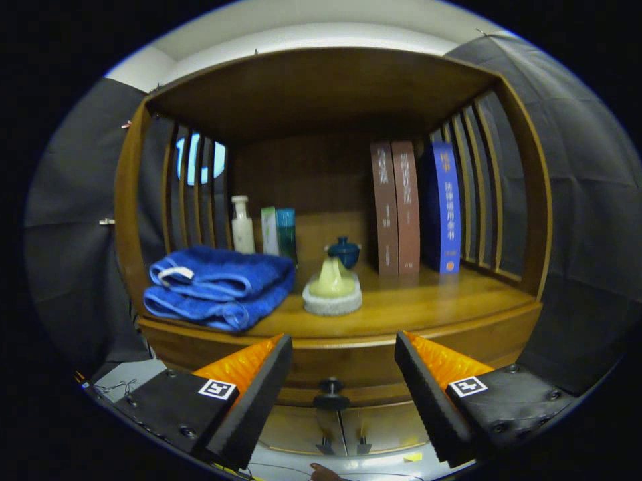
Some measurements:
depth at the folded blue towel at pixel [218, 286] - 22.9 cm
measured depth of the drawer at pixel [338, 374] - 16.8 cm
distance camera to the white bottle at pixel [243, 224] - 42.4 cm
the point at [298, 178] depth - 51.3 cm
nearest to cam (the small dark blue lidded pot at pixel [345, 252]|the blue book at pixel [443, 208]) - the blue book
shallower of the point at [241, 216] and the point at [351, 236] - the point at [241, 216]
